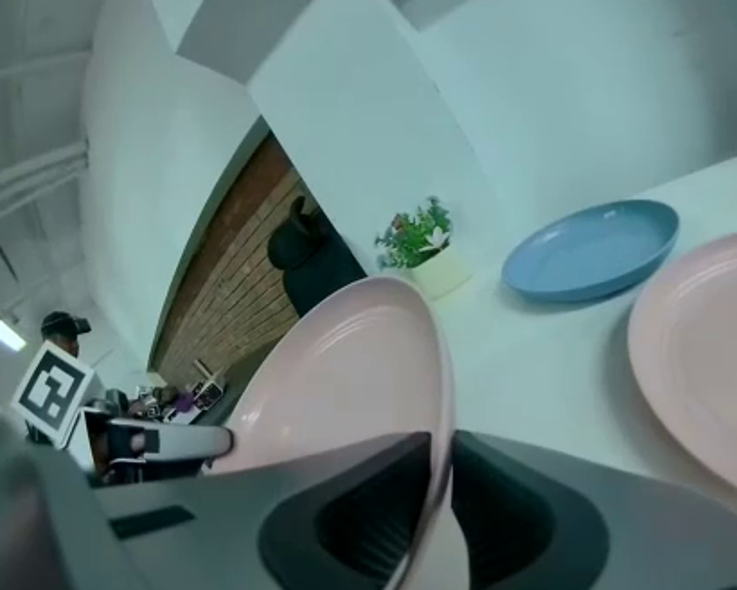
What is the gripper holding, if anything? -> The gripper is holding a pink plate by its edge.
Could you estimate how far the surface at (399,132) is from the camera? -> 0.532 meters
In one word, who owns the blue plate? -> Unknown
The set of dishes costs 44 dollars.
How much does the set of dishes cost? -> 44 dollars
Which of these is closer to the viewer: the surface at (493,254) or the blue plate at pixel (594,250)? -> The blue plate at pixel (594,250)
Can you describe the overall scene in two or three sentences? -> The view shows a white surface with plates and a small flowering plant in a pale pot, seen past a pair of dark gripper fingers. In the background there is a wooden-looking surface, some cluttered items, a black and white square marker and a person wearing a dark cap. The walls are pale and the picture is tilted.
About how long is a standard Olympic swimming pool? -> A standard Olympic swimming pool is 50 metres long.
